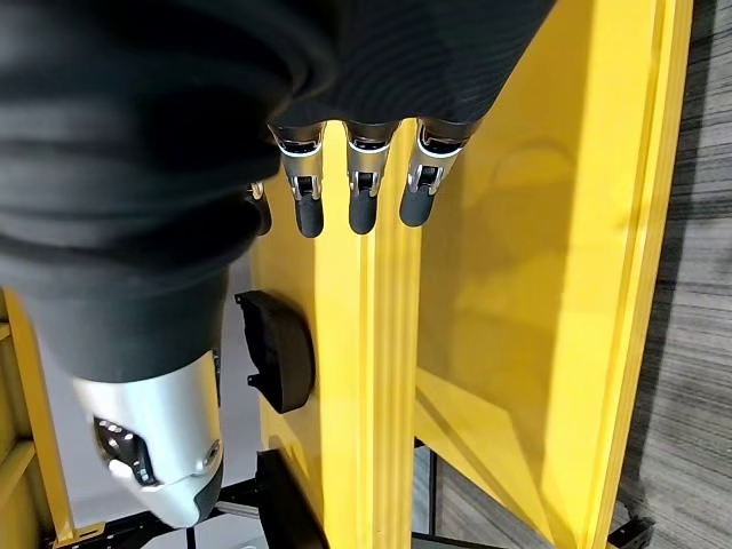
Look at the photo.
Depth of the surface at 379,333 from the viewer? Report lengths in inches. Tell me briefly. The surface at 379,333 is at a depth of 9.9 inches.
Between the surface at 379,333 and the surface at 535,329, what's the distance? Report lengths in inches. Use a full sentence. The Euclidean distance from the surface at 379,333 to the surface at 535,329 measures 14.0 inches.
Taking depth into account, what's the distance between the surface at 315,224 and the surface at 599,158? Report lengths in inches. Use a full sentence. The vector from the surface at 315,224 to the surface at 599,158 has a length of 16.0 inches.
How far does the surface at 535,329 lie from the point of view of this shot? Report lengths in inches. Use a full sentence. Along the camera's viewing axis, the surface at 535,329 is 20.1 inches out.
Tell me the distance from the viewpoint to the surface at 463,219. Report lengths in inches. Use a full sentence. From the lens, the surface at 463,219 is about 23.9 inches away.
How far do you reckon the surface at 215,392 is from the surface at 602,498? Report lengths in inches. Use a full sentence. Between the surface at 215,392 and the surface at 602,498, the distance is 22.5 inches.
